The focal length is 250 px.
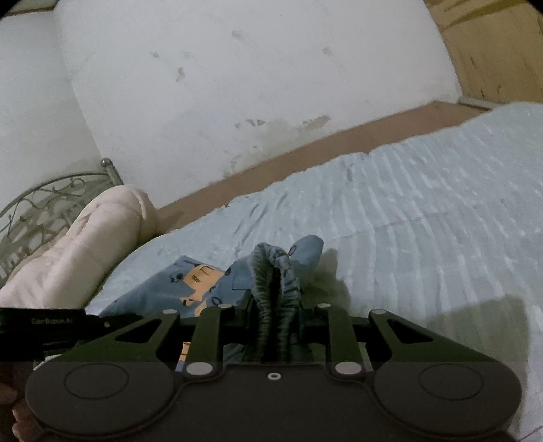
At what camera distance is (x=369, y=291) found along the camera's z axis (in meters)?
0.18

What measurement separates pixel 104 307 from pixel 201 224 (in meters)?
0.30

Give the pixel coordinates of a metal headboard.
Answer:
(41, 201)

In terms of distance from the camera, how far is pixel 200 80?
120.8 cm

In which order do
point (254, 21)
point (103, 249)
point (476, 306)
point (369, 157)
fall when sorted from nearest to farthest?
1. point (476, 306)
2. point (369, 157)
3. point (103, 249)
4. point (254, 21)

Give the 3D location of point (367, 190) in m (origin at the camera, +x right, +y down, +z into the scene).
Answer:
(0.120, -0.056, 0.310)

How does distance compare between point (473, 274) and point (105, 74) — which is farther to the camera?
point (105, 74)

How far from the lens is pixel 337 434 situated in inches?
1.38

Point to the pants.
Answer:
[204, 282]

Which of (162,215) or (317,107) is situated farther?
(162,215)

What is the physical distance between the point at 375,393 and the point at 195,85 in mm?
1554

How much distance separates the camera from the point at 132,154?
5.169 feet

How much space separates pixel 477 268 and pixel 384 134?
0.79 m

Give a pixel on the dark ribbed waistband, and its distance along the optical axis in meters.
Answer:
(272, 269), 0.140 meters

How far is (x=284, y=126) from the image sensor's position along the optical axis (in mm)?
1258

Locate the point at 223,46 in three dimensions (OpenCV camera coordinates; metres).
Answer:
(-0.275, -1.011, 1.076)

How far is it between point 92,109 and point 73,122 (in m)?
0.19

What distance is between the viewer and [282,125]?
1.26 m

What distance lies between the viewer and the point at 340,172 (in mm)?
404

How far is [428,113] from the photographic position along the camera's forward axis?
0.79m
